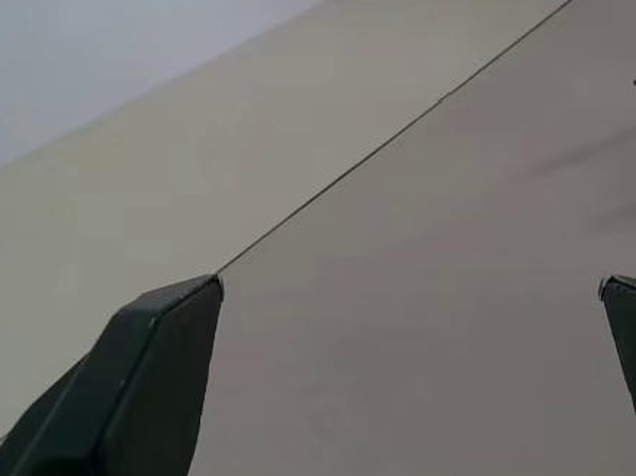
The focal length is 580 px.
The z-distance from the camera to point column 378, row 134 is 48 cm.
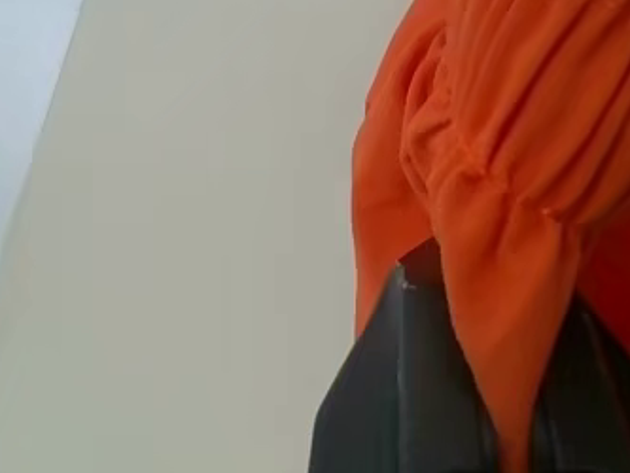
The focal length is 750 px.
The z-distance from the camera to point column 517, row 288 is 6 cm.
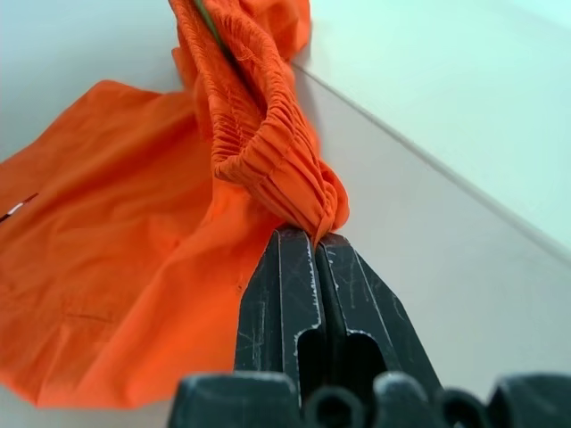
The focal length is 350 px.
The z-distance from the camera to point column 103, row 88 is 31 cm.
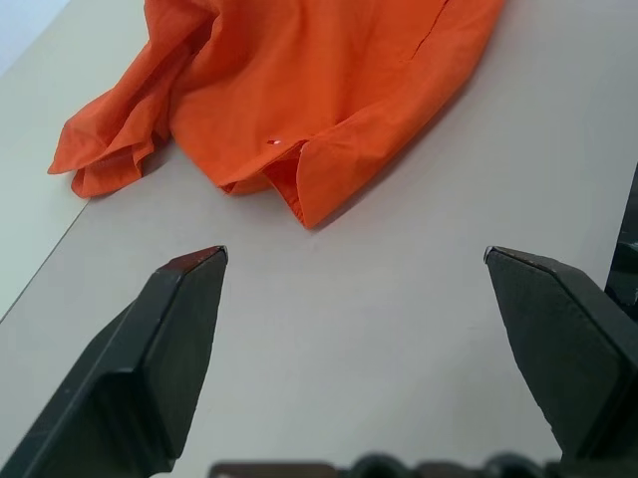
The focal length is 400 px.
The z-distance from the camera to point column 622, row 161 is 20 cm.
